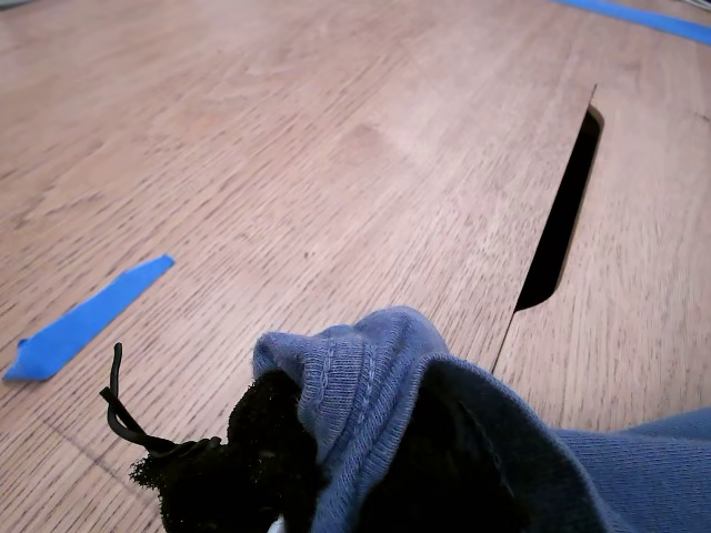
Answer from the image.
range to the spot at pixel <23, 24>	30.8 cm
farther from lens, the spot at pixel <570, 340> or the spot at pixel <57, 411>	The spot at pixel <570, 340>
the spot at pixel <669, 131> distance to camera	25.2 cm
the spot at pixel <23, 401> camera distance	11.8 cm
farther from viewpoint the spot at pixel <80, 321> vs the spot at pixel <349, 56>	The spot at pixel <349, 56>
measured distance the spot at pixel <349, 56> to the spot at pixel <57, 411>	28.6 cm
the spot at pixel <23, 401> / the spot at pixel <23, 24> distance	34.7 cm
